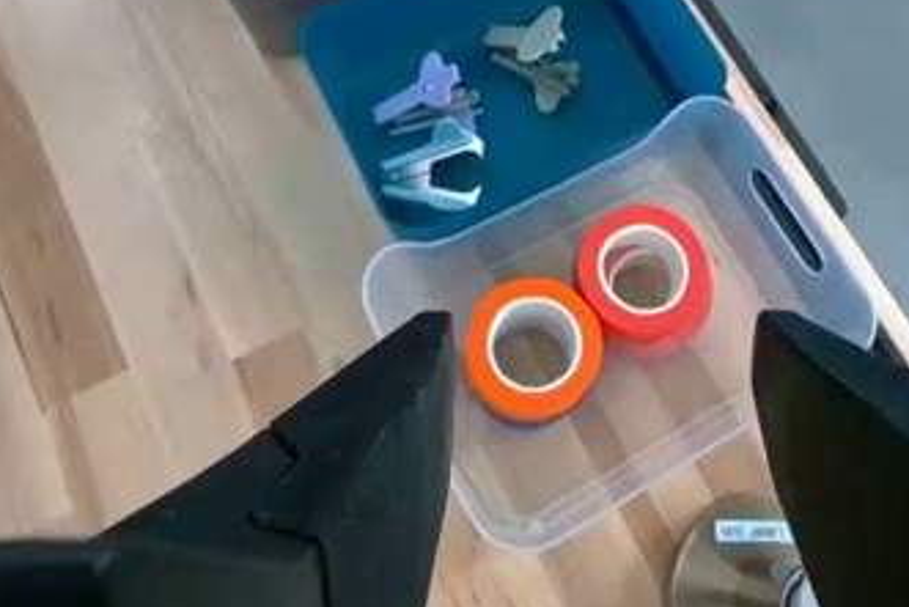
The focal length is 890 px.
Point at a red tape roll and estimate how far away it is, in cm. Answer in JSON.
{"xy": [641, 234], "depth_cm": 42.3}
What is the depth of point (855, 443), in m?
0.079
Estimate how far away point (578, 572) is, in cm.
41.4
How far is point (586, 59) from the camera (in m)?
0.507
